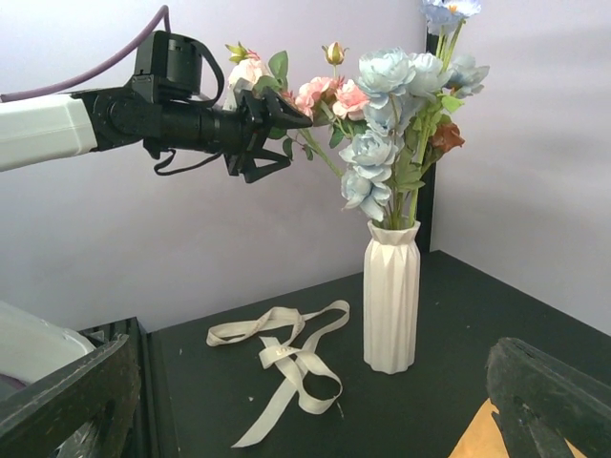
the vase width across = 7.7 centimetres
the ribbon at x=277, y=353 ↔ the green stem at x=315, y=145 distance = 34.6 centimetres
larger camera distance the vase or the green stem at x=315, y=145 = the green stem
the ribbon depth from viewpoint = 60.3 centimetres
